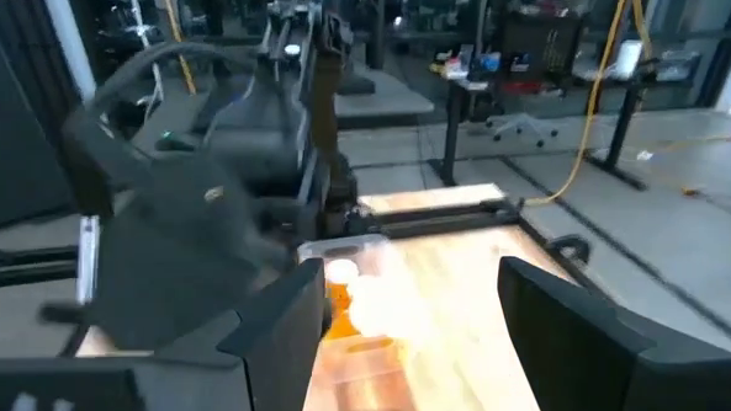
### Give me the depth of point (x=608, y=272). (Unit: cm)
Approximately 206.4 centimetres.

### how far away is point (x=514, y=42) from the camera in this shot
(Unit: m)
Approximately 2.264 metres.

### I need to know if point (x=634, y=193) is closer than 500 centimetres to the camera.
Yes.

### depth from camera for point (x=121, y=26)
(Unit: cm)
Approximately 326.5 centimetres.

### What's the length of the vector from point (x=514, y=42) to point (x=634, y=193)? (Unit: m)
Approximately 1.547 metres.

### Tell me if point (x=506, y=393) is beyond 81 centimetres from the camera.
No.

